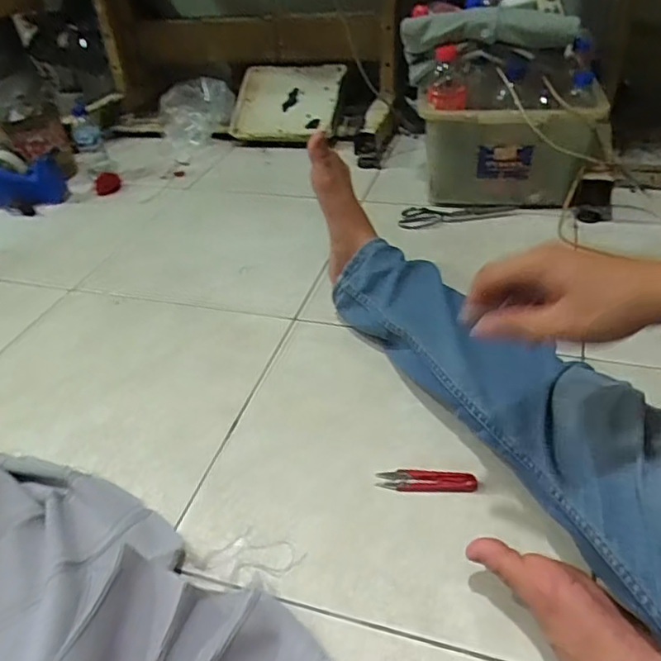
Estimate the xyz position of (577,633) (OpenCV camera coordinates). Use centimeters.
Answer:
(18.0, 22.1, 41.2)

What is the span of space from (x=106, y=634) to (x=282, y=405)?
317 mm

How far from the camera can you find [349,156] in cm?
126.8

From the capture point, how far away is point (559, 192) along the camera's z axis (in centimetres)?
102.4

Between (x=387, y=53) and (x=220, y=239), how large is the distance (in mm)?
596

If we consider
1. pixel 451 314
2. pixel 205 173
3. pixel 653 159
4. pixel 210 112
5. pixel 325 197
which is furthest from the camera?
pixel 210 112

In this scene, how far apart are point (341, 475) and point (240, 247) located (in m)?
0.534

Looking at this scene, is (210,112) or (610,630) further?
(210,112)

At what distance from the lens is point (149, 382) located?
776 millimetres

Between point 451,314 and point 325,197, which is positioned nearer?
point 451,314

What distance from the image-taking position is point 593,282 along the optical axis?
0.386 m

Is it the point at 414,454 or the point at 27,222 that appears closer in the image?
the point at 414,454

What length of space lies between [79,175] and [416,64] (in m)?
0.886

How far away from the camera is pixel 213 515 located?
590 millimetres

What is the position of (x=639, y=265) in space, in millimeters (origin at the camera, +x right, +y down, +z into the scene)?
(209, -44, 383)

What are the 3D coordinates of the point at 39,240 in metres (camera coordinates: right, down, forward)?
(-0.566, -0.176, 1.101)

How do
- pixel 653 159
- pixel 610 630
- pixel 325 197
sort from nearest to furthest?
pixel 610 630, pixel 325 197, pixel 653 159

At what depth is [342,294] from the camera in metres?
0.811

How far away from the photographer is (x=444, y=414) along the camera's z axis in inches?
27.16

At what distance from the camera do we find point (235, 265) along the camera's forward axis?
98.4cm

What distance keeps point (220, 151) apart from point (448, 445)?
3.468 feet

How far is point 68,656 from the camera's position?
1.425 ft

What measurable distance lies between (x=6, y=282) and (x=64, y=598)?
0.684m
